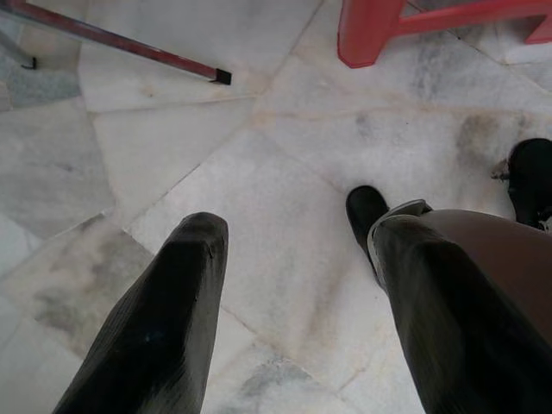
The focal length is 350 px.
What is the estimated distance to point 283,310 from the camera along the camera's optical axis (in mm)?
670

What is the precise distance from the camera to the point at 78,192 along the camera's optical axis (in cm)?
71.8

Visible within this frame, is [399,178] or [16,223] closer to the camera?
[399,178]

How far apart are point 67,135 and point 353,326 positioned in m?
0.678

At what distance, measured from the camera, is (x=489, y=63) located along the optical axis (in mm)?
583

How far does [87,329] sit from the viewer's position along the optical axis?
29.64 inches

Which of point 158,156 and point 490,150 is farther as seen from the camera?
point 158,156

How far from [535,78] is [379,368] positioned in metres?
0.568

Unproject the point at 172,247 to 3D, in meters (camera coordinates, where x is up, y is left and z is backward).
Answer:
(-0.008, 0.023, -0.073)

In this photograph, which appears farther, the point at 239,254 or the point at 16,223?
the point at 16,223

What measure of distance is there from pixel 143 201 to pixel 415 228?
681 millimetres

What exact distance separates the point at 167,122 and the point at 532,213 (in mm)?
652

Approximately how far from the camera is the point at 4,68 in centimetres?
71.7

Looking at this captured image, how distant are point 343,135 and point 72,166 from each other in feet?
1.792

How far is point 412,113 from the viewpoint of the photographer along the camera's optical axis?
607mm

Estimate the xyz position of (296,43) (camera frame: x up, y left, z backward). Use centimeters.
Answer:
(28.9, -2.7, -62.0)

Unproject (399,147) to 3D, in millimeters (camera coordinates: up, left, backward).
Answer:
(104, -208, -615)

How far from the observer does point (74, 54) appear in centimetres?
68.7

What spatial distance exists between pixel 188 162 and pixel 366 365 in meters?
0.510

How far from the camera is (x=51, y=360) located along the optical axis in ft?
2.562

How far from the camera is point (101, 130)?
27.37 inches
